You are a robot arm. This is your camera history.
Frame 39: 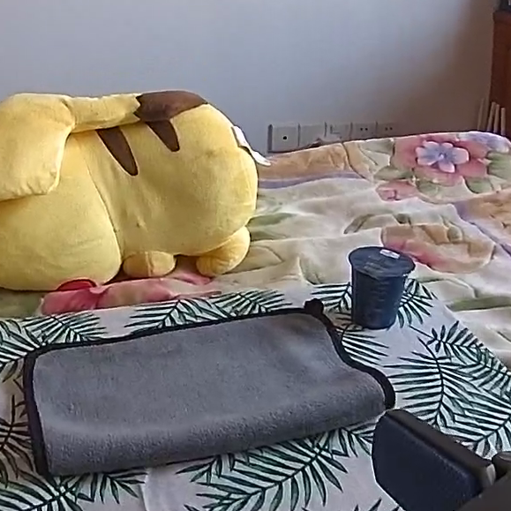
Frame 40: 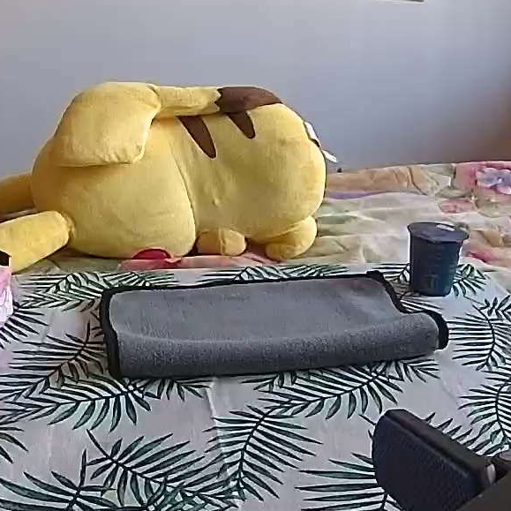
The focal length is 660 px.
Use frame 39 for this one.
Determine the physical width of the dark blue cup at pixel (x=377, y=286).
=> 5.5 centimetres
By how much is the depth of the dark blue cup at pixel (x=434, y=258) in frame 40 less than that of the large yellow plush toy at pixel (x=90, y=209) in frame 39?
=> 9.6 centimetres
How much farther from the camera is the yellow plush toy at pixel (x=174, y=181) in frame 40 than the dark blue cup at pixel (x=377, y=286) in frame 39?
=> 18.8 centimetres
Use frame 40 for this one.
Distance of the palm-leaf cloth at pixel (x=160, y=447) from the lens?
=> 42.1 centimetres
